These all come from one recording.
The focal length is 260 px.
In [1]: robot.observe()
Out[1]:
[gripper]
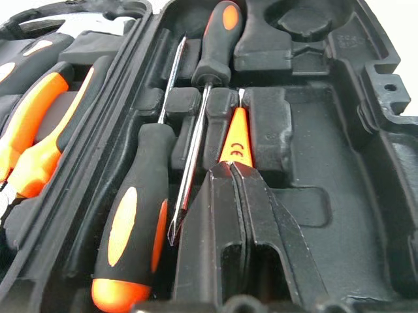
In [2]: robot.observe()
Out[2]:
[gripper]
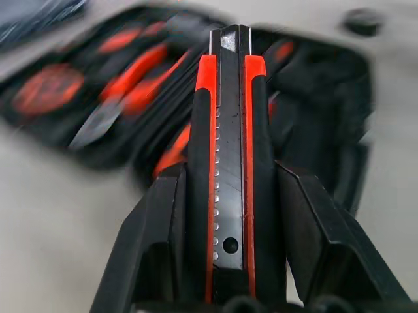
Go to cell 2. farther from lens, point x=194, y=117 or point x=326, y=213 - Point x=194, y=117
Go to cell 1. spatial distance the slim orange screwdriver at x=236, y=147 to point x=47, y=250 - 8.4 cm
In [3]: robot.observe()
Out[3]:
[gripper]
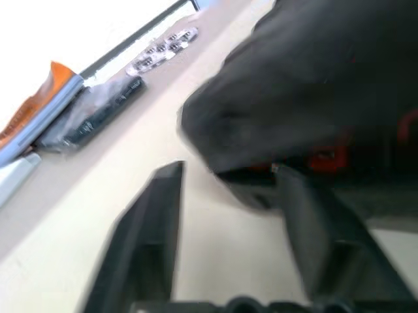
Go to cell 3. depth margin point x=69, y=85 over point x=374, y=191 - 41.0 cm
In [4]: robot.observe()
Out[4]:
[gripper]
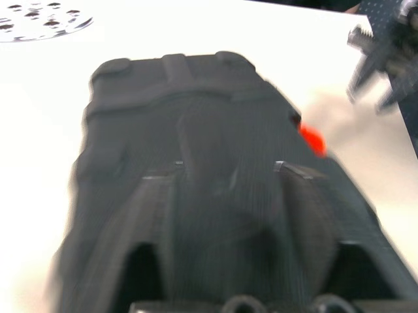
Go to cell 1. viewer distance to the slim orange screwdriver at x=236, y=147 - 11.3 cm
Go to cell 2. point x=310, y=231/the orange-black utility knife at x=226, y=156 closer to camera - Point x=310, y=231
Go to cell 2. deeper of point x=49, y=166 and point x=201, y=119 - Point x=49, y=166
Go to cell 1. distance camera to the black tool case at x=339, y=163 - 12.1 cm
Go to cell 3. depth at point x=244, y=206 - 14.5 cm
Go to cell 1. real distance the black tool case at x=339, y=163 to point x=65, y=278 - 12.5 cm
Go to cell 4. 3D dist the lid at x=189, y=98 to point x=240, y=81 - 4.5 cm
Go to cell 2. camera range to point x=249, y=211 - 8.4 cm
